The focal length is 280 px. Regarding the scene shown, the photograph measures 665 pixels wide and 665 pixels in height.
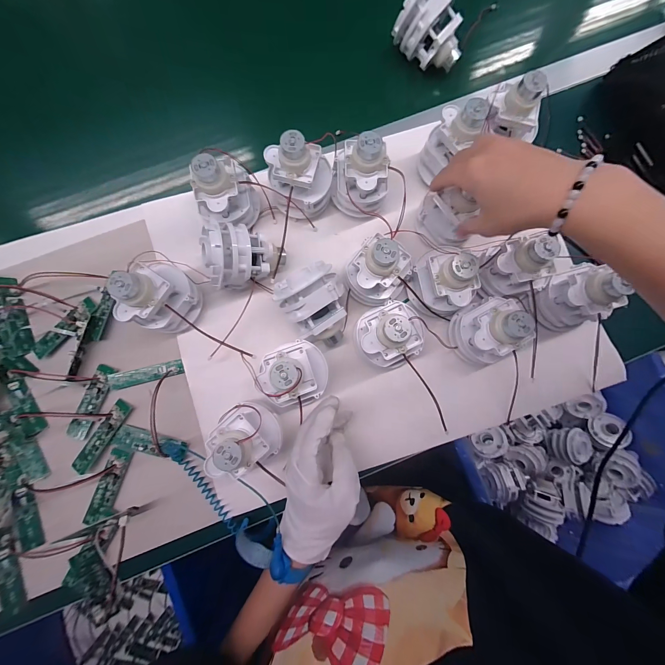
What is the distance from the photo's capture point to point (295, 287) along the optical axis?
26.8 centimetres

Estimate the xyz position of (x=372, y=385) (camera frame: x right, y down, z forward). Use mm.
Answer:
(52, 68, 363)

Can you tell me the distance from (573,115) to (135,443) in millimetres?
670

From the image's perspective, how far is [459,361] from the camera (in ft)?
1.083

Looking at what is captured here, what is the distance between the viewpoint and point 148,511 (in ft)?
1.017

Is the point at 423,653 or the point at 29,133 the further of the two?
the point at 29,133

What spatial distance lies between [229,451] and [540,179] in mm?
308

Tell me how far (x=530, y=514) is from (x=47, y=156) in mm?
1998

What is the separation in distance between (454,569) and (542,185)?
0.964 feet

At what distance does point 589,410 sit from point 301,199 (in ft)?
2.394

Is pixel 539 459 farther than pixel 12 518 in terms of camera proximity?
Yes

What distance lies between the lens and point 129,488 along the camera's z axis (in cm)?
31.3

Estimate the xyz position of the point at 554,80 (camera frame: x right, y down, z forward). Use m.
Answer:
(0.338, -0.383, 0.431)

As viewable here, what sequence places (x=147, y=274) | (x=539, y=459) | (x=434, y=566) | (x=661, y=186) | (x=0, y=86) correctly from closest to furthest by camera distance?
(x=434, y=566)
(x=147, y=274)
(x=661, y=186)
(x=539, y=459)
(x=0, y=86)

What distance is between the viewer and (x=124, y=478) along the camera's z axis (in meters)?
0.310

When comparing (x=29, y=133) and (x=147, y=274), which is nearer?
(x=147, y=274)

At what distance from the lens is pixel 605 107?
369mm

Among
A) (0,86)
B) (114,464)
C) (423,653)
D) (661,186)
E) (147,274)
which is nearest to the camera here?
(423,653)

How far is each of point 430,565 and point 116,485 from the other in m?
0.323

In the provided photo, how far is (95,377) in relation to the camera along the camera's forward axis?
1.037 ft

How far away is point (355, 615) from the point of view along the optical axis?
218 mm

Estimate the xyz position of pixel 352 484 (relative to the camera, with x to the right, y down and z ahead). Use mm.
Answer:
(19, 143, 266)

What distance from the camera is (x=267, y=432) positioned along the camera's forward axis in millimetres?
287
